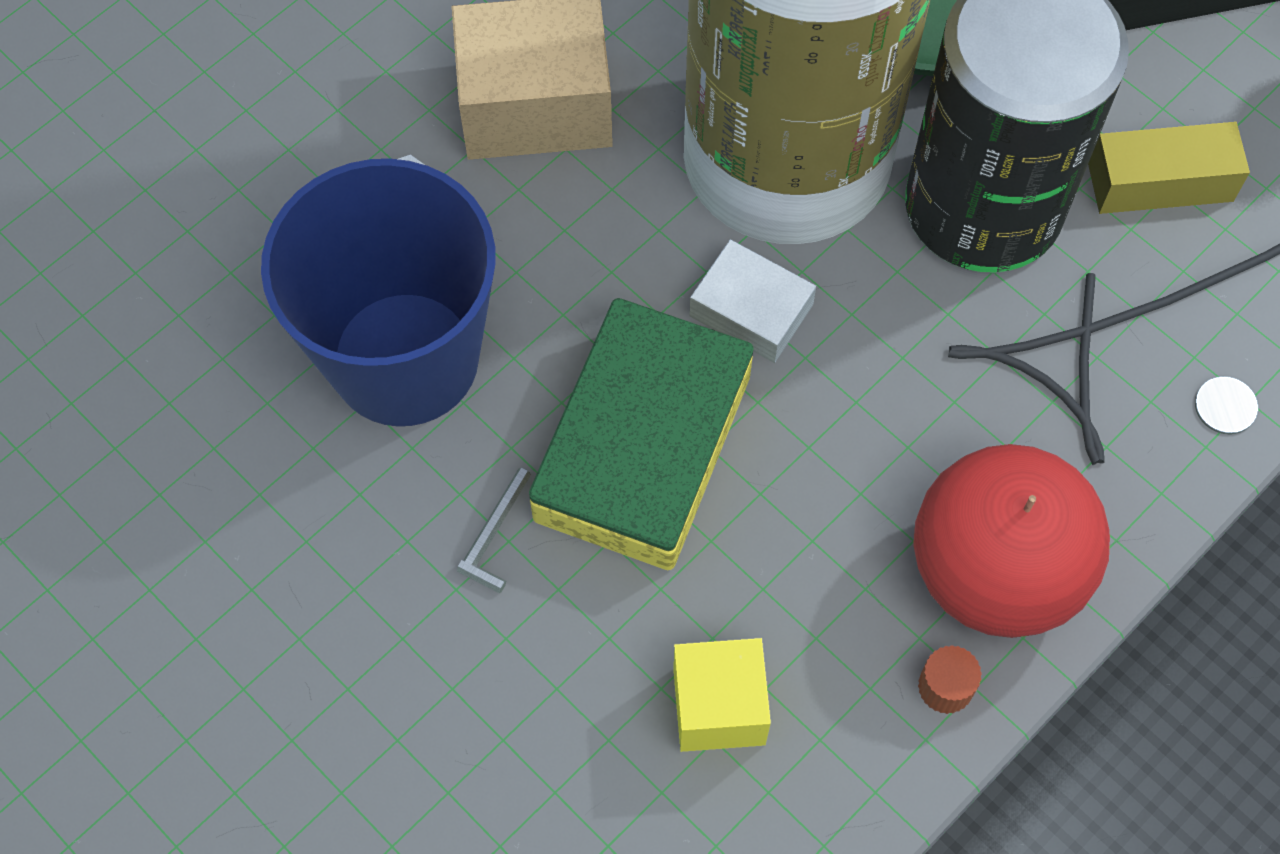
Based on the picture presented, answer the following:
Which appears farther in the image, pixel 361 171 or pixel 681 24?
pixel 681 24

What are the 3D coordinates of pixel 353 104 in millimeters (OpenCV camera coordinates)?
(-122, -137, 820)

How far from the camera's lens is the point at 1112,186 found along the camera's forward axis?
30.61 inches

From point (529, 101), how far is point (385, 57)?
91 millimetres

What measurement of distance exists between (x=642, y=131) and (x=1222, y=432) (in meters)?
0.267

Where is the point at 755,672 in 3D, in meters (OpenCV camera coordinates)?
(0.041, 0.088, 0.688)

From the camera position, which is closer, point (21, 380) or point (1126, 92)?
point (21, 380)

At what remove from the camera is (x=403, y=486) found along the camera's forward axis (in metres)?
0.751

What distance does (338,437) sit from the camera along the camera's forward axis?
29.87 inches

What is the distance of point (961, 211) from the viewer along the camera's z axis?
2.450 ft

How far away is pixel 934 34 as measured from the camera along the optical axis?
0.828m

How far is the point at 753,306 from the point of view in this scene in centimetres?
76.1

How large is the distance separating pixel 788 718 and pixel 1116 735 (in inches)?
34.75

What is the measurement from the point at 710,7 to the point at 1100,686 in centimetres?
99.4

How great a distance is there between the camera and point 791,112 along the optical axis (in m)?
0.702

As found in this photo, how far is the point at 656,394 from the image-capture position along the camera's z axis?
2.410 feet

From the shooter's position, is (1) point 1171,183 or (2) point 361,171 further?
(1) point 1171,183
